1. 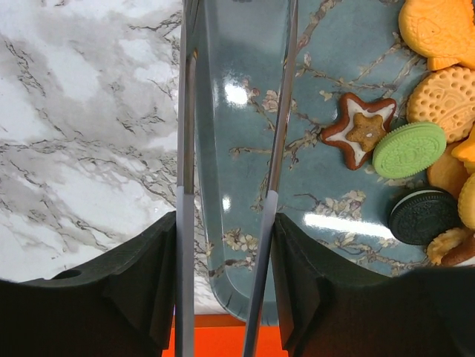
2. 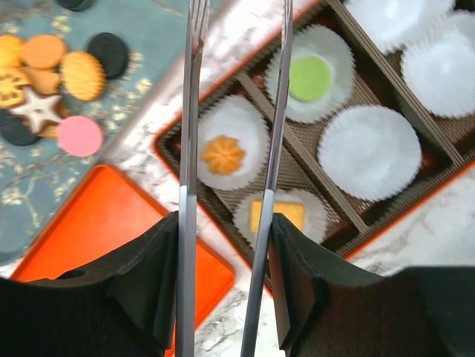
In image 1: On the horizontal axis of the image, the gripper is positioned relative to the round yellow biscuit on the left.
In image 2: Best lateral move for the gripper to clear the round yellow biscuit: right.
